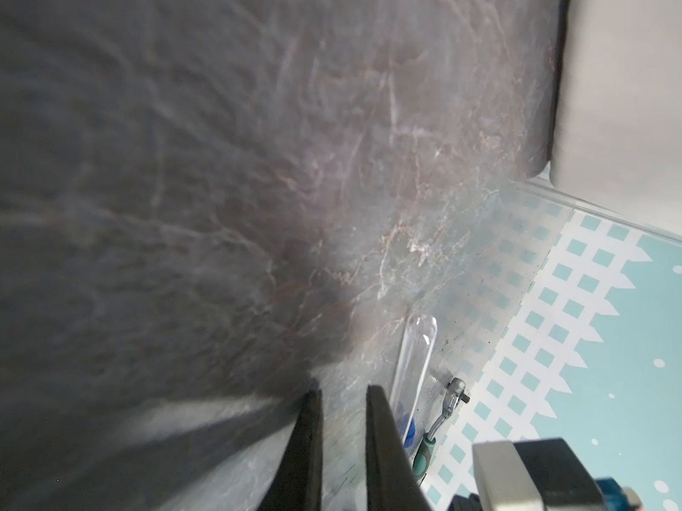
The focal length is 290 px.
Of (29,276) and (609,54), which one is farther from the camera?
(609,54)

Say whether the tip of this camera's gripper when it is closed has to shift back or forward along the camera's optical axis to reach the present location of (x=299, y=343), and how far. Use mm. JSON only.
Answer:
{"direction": "back", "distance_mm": 19}

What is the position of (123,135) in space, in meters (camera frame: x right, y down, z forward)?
(-0.025, -0.013, 0.032)

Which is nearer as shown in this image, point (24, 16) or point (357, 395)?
point (24, 16)

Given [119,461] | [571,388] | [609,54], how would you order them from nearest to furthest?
[119,461] → [609,54] → [571,388]

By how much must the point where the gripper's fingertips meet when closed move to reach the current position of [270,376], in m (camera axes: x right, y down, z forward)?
(-0.018, -0.019, -0.023)

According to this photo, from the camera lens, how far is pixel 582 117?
136 mm

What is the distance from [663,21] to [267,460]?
17.3 centimetres

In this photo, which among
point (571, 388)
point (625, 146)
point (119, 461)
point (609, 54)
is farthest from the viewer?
point (571, 388)

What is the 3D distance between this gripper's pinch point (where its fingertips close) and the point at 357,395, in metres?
0.03

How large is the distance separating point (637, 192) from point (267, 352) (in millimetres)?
216

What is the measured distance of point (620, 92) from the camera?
0.365 ft

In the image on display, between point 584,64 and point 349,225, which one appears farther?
point 584,64

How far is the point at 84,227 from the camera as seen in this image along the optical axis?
0.110 feet

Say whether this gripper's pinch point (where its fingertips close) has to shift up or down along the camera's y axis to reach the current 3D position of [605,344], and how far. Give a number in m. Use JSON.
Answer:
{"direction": "down", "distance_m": 0.125}

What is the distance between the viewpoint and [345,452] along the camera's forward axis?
69 millimetres

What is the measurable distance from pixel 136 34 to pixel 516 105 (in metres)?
0.13

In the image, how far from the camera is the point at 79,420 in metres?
0.04

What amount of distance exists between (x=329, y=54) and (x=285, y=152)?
0.02 meters

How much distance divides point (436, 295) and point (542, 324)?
669 mm

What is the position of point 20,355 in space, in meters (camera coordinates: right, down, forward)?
(-0.039, 0.011, 0.035)

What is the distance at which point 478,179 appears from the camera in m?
0.12

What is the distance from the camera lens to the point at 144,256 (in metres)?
0.04

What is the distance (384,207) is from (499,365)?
762 mm

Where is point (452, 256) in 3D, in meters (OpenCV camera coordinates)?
(0.055, 0.000, 0.141)

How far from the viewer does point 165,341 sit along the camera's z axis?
1.88 inches

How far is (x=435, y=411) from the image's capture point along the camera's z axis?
1.142 feet
